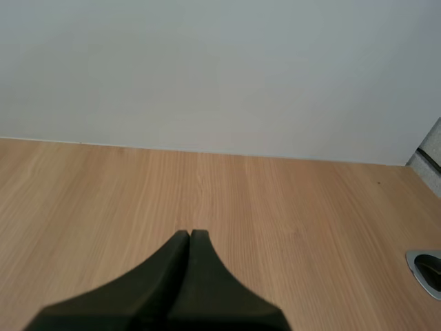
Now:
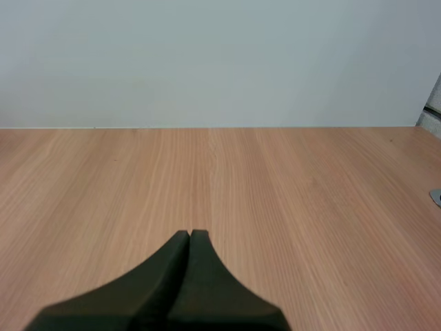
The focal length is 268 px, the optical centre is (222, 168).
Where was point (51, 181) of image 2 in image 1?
[31, 211]
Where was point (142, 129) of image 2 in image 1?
[130, 148]
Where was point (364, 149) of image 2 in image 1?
[351, 192]
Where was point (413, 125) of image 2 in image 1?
[403, 164]
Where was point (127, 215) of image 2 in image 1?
[106, 262]
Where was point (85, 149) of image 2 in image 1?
[68, 171]
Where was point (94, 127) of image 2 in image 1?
[80, 142]
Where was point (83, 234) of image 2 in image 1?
[59, 284]
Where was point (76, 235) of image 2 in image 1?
[53, 284]
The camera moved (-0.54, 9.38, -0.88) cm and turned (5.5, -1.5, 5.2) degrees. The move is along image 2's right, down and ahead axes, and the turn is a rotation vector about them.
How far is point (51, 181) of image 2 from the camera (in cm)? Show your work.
Same point in image 1: (31, 211)
Lens distortion: small
Corrected for the turn = (31, 211) rotated by (-5.5, 1.5, -5.2) degrees = (43, 254)
Shift in y = 254 - 181 = 73 px
Pixels from centre = 254 - 168 = 86 px
Depth = (focal length * move down - pixels from centre * move ahead) / shift = (268 * 9.38 - 86 * (-0.88)) / 73 = (2513.84 - (-75.68)) / 73 = 2589.52 / 73 = 35.5 cm
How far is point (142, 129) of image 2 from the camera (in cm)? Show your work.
Same point in image 1: (130, 148)
Lens distortion: small
Corrected for the turn = (130, 148) rotated by (-5.5, 1.5, -5.2) degrees = (138, 182)
Shift in y = 182 - 129 = 53 px
Pixels from centre = 182 - 168 = 14 px
Depth = (focal length * move down - pixels from centre * move ahead) / shift = (268 * 9.38 - 14 * (-0.88)) / 53 = (2513.84 - (-12.32)) / 53 = 2526.16 / 53 = 47.7 cm
